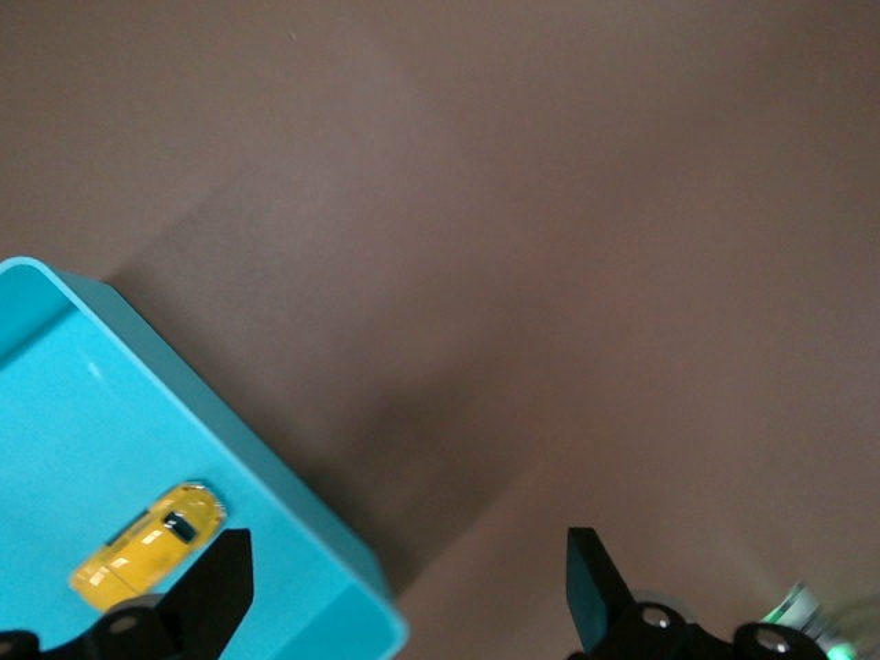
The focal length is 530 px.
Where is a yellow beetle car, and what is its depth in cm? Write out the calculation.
Pixel: (187, 514)
Opposite edges: (130, 526), (168, 571)
Span in pixels = sqrt((168 - 130)^2 + (571 - 526)^2) = 59 px
Actual span: about 4.2 cm
Distance = focal length * actual span / span in pixels = 530 * 4.2 / 59 = 37.7 cm
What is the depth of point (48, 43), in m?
0.354
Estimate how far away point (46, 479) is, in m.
0.376
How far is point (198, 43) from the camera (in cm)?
37.4
